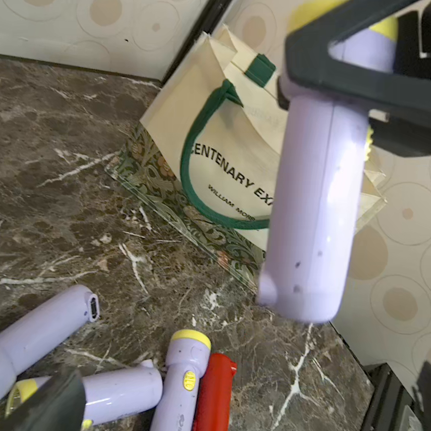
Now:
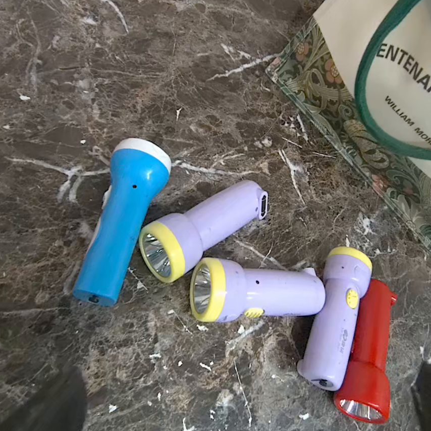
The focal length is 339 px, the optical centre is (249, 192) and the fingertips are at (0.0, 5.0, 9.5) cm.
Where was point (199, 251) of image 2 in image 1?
[11, 376]
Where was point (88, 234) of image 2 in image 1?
out of view
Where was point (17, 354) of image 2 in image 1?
out of view
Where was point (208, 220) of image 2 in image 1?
[22, 340]
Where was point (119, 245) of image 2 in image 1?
out of view
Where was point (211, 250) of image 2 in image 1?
[34, 368]
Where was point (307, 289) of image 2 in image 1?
[142, 384]
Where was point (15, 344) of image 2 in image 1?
out of view
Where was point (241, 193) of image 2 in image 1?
[66, 301]
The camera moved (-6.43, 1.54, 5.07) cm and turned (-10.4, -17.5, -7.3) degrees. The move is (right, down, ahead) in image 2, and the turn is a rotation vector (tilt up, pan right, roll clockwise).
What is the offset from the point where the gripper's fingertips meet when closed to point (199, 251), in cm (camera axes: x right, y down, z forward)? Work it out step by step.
In image 1: (11, 376)
Lens distortion: small
With the camera's turn undone = (11, 376) rotated by (10.4, 17.5, 7.3) degrees = (138, 264)
Shift in x = 138 - 199 = -61 px
Pixels from centre = 138 - 249 = -111 px
Depth = (focal length · move right - pixels from centre · move ahead) / shift = (339 · (-6.43) - (-111) · 5.07) / (-61) = (-2179.77 - (-562.77)) / (-61) = -1617 / (-61) = 26.5 cm
Right of the camera ≈ -3.9 cm
Down from the camera ≈ 4.3 cm
Offset = (right, down, depth) - fingertips = (-3.9, 4.3, 26.5) - (0.0, 5.0, 9.5) = (-3.9, -0.7, 17.0) cm
Between the fingers? no
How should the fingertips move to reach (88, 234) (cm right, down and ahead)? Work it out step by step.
In image 1: out of view, so can't triangulate
Estimated depth ≈ 26.5 cm
Right of the camera ≈ -12.6 cm
Down from the camera ≈ 3.1 cm
Offset = (right, down, depth) - fingertips = (-12.6, 3.1, 26.5) - (0.0, 5.0, 9.5) = (-12.6, -1.9, 17.0) cm
Between the fingers? no
